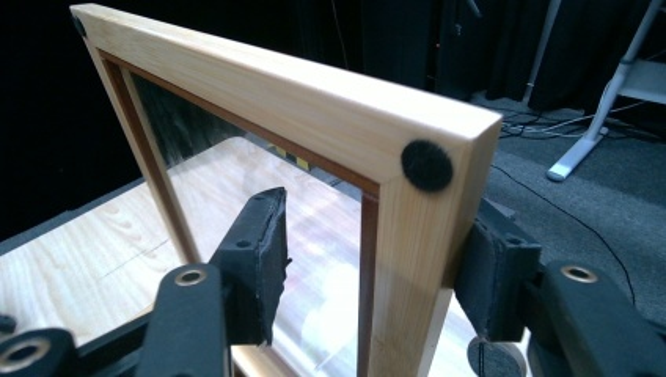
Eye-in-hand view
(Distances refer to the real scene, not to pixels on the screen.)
[request] How much is the distance from the spot at pixel (520, 217) to the spot at pixel (605, 146)?
[reply] ~0.68 metres
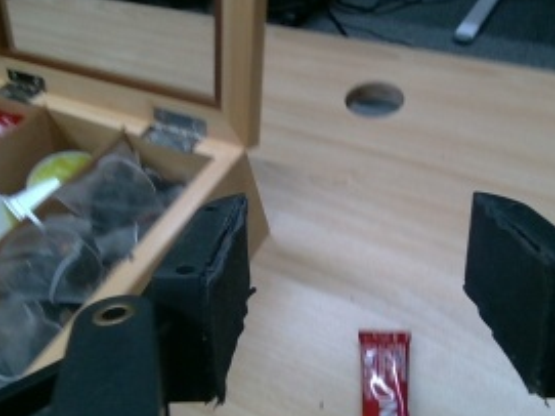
[request] How much is the distance from the spot at pixel (252, 82) to the spot at pixel (420, 261)?
[reply] ~0.14 metres
